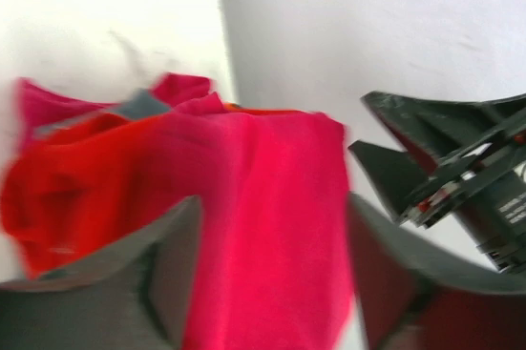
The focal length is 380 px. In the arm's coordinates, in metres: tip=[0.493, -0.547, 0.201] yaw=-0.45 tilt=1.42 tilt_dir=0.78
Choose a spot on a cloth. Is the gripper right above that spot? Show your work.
Cloth: at (273, 294)
Spot straight below the gripper: (6, 230)
Offset right in the image ≈ 0.103 m
Offset up in the image ≈ -0.037 m
Image right, in the arm's axes = (cos(yaw), sin(yaw)) = (cos(-0.45), sin(-0.45)) = (0.900, -0.435)
Image up, in the arm's axes = (-sin(yaw), cos(yaw)) = (0.435, 0.900)
Move = offset right * image right + offset up * image up = 0.103 * (0.900, -0.435) + (-0.037) * (0.435, 0.900) = (0.077, -0.078) m
New position = tip + move = (0.493, -0.547) + (0.077, -0.078) = (0.570, -0.625) m
Length of the move = sqrt(0.077^2 + (-0.078)^2) = 0.110 m
Lined up (within 0.02 m)? 0.110 >= 0.02, so no
